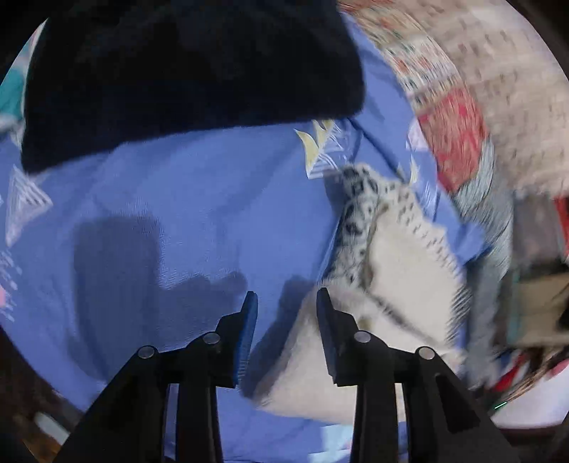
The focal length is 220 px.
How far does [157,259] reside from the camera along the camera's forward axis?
179mm

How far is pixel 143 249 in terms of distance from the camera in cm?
17.4

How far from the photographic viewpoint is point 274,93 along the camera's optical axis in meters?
0.20

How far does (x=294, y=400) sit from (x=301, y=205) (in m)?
0.21

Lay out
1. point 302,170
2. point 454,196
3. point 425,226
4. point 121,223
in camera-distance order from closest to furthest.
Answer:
1. point 121,223
2. point 302,170
3. point 425,226
4. point 454,196

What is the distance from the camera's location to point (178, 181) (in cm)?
20.1

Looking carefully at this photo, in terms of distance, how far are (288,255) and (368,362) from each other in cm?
18.0

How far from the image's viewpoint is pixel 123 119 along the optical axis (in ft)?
0.43

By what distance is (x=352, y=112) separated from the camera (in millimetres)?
278

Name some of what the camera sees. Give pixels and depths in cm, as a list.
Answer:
- dark navy garment (185, 71): 13.6 cm
- sheet (177, 199): 19.9 cm

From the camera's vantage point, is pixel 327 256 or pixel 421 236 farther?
pixel 421 236

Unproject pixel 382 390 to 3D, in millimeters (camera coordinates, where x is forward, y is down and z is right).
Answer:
(52, 45, 30)

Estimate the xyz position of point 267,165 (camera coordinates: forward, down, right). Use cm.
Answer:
(25.3, -9.2, -2.1)

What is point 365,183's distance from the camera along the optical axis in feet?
0.81

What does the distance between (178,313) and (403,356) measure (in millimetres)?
183

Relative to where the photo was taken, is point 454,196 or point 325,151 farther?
point 454,196

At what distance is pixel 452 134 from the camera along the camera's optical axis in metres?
0.38

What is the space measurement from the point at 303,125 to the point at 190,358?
311 mm
